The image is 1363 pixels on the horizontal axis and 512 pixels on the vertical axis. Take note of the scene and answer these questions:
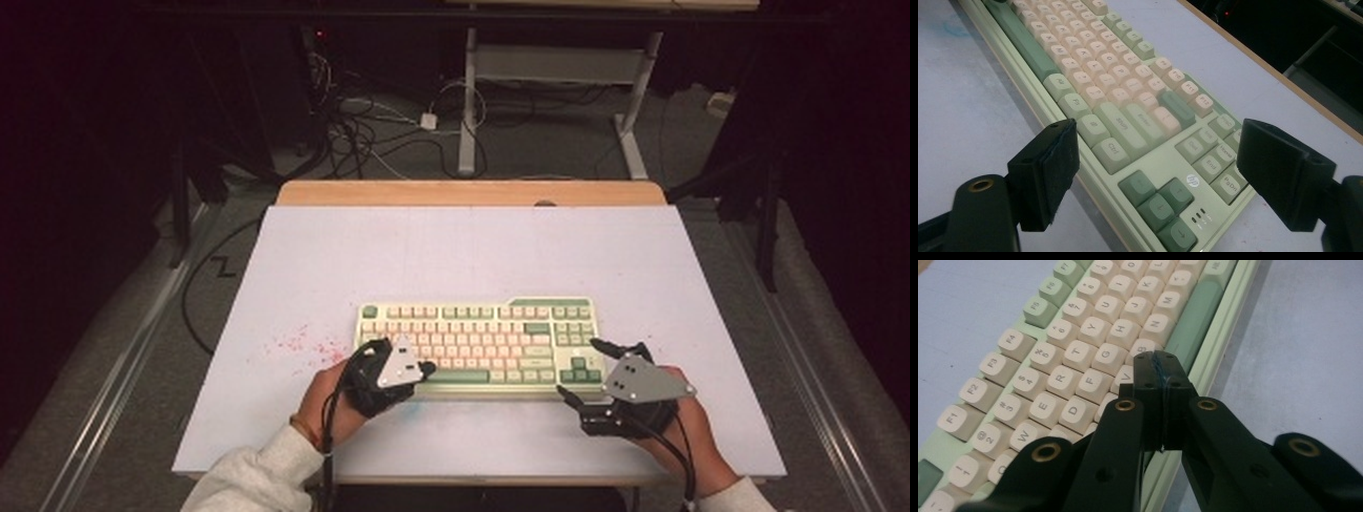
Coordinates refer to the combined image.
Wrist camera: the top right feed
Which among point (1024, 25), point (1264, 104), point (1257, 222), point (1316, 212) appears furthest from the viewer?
point (1264, 104)

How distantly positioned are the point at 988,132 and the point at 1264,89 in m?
0.364

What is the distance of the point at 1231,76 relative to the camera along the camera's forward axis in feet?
1.132

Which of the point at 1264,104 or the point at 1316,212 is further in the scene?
the point at 1264,104

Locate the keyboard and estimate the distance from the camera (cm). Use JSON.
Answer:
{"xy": [1128, 79], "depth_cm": 20.7}

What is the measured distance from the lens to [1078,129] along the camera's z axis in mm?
162

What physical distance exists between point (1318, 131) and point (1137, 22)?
0.316 meters

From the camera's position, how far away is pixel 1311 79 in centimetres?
139.4

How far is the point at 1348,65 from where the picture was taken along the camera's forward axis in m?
1.257

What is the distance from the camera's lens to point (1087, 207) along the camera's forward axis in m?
0.152

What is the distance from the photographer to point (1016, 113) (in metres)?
0.180

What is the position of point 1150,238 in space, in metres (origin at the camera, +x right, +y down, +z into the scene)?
(0.006, 0.065, 0.131)

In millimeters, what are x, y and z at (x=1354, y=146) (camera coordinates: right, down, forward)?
(320, 31, 338)

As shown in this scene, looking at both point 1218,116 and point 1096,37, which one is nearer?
point 1218,116

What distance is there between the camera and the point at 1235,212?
0.524 feet

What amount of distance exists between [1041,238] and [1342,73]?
1.712 meters

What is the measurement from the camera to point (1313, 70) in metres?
1.373

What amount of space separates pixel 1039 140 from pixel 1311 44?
5.609 feet
